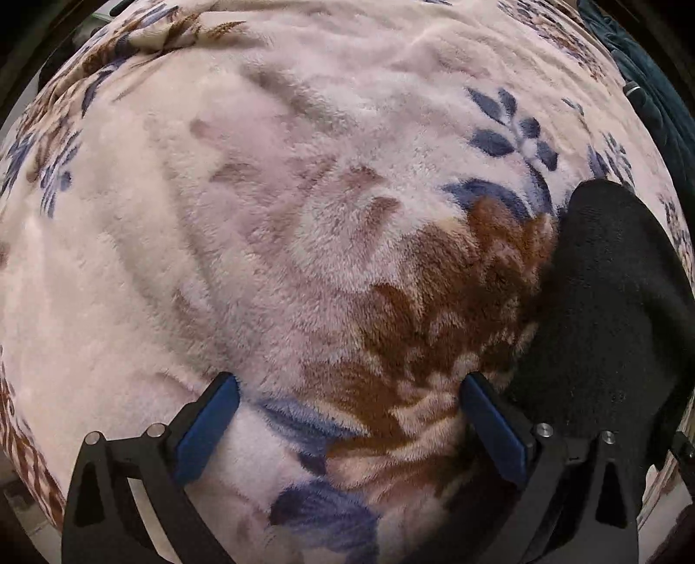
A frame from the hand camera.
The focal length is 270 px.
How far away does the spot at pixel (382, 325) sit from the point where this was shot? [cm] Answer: 8.6 centimetres, roughly.
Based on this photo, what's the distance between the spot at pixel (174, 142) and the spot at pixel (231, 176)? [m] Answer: Straight line: 0.038 metres.
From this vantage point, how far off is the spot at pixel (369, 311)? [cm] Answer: The depth is 8.6 centimetres.
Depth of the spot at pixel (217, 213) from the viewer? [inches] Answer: Maybe 3.2 inches.
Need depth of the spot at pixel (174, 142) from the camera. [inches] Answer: Close to 3.2 inches.
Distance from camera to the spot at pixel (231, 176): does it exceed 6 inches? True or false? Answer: False.
